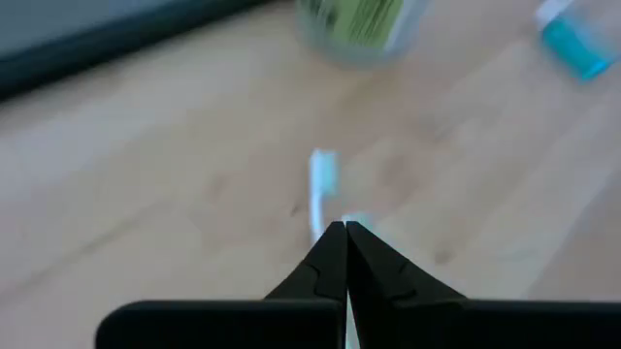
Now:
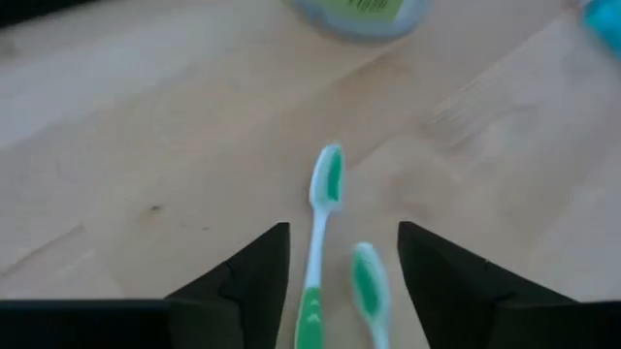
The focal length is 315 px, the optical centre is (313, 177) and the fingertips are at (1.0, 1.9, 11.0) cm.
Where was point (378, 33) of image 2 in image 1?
[372, 60]
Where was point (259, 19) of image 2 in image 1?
[283, 53]
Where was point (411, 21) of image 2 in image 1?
[398, 49]
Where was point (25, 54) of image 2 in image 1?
[128, 83]
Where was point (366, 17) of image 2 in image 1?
[362, 49]
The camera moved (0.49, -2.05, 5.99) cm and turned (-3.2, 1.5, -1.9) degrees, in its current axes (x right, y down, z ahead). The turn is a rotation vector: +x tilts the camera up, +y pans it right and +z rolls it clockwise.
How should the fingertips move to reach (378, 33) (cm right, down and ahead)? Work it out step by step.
Match in image 1: (372, 60)
Lens distortion: small
Corrected for the turn = (372, 60) rotated by (3.2, -1.5, 1.9) degrees = (369, 42)
Shift in x = 369 − 378 = -9 px, too small to triangulate
Estimated depth ≈ 19.9 cm
Right of the camera = (x − centre x) × depth / focal length = (378 − 313) × 19.9 / 315 = 4.1 cm
Down from the camera = (y − centre y) × depth / focal length = (33 − 177) × 19.9 / 315 = -9.1 cm
Offset = (right, down, depth) − fingertips = (4.1, -9.1, 19.9) − (1.0, 1.9, 11.0) = (3.1, -11.0, 8.9) cm
Would closing now pinch that exact spot? no
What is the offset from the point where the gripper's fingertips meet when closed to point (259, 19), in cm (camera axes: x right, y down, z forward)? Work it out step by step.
Match in image 1: (283, 53)
Lens distortion: small
Corrected for the turn = (283, 53) rotated by (3.2, -1.5, 1.9) degrees = (278, 31)
Shift in x = 278 − 259 = 19 px
Pixels from centre = 278 − 313 = -35 px
Depth = (focal length × move right − pixels from centre × move ahead) / shift = (315 × 0.49 − (-35) × 5.99) / 19 = (154.35 − (-209.65)) / 19 = 364 / 19 = 19.2 cm
Right of the camera = (x − centre x) × depth / focal length = (259 − 313) × 19.2 / 315 = -3.3 cm
Down from the camera = (y − centre y) × depth / focal length = (19 − 177) × 19.2 / 315 = -9.6 cm
Offset = (right, down, depth) − fingertips = (-3.3, -9.6, 19.2) − (1.0, 1.9, 11.0) = (-4.3, -11.5, 8.2) cm
Would closing now pinch that exact spot? no
